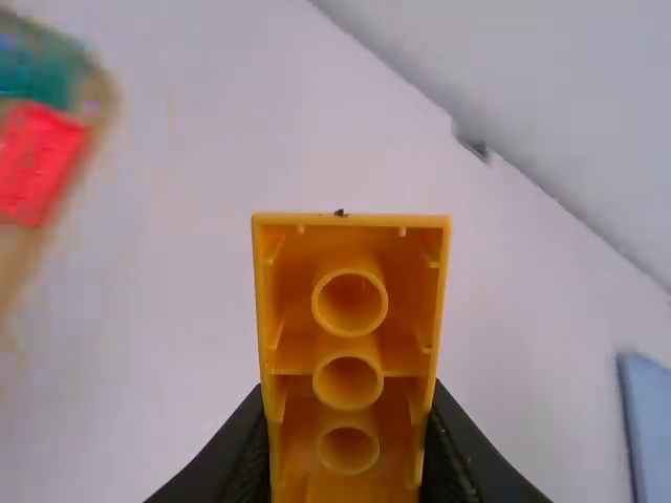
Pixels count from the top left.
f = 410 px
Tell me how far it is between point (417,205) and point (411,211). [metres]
0.013 m
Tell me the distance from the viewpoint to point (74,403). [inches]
8.4 in
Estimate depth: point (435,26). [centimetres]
42.2 cm
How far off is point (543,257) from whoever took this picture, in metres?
0.548 m
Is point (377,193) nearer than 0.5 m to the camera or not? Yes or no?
yes
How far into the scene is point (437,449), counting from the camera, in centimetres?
7.1 cm
